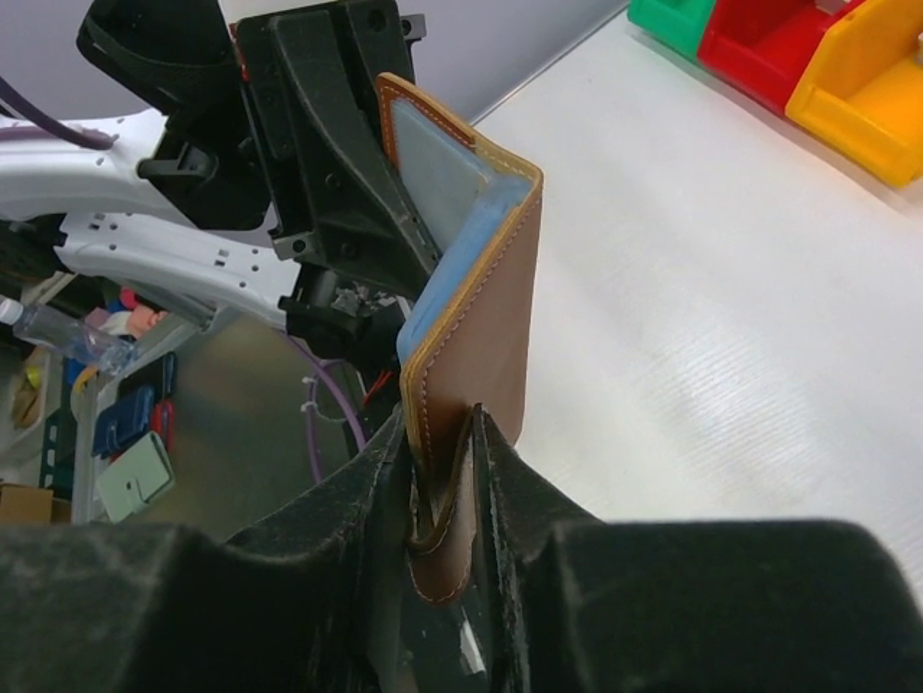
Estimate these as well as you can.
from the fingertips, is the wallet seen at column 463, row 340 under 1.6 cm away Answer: No.
